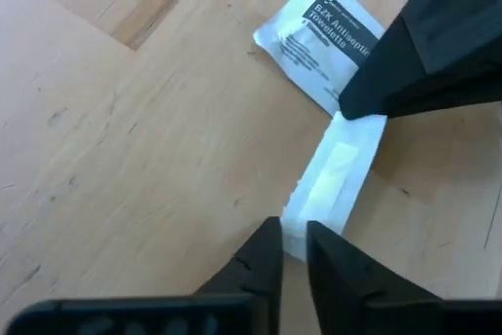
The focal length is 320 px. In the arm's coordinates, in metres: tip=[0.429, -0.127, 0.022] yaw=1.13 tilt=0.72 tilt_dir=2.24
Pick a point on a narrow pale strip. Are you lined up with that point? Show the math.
Narrow pale strip: pixel (333, 185)
Going straight down, the gripper lands at: (291, 234)
Gap right in the picture ≈ 0.015 m
Gap up in the picture ≈ 0.018 m
Picture right, in the arm's axes = (cos(yaw), sin(yaw)) = (cos(1.13), sin(1.13)) = (0.427, 0.904)
Picture up, in the arm's axes = (-sin(yaw), cos(yaw)) = (-0.904, 0.427)
Move = gap right · picture right + gap up · picture up = 0.015 · (0.427, 0.904) + 0.018 · (-0.904, 0.427) = (-0.010, 0.021) m
Target = tip + move = (0.429, -0.127) + (-0.010, 0.021) = (0.419, -0.106) m
Distance to move = √((-0.010)² + 0.021²) = 0.023 m
Lined up (within 0.02 m)? 0.023 ≥ 0.02, so no
